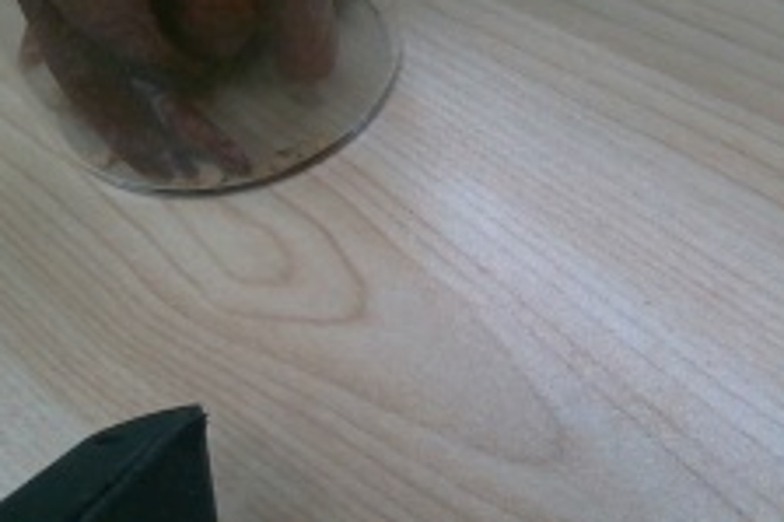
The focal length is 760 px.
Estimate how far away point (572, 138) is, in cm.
12.7
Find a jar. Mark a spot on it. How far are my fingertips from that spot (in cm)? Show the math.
Where the fingertips would meet: pixel (570, 418), depth ≈ 11.2 cm
Jar: pixel (204, 61), depth ≈ 10.6 cm
Forward = object depth - fingertip depth = 10.6 - 11.2 = -0.6 cm
Right of the fingertips ≈ -5.1 cm
Down from the fingertips ≈ -5.0 cm
Distance = sqrt(forward^2 + right^2 + down^2) = sqrt((-0.6)^2 + (-5.1)^2 + (-5.0)^2) = 7.2 cm
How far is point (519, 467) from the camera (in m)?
0.101
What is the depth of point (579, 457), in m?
0.102
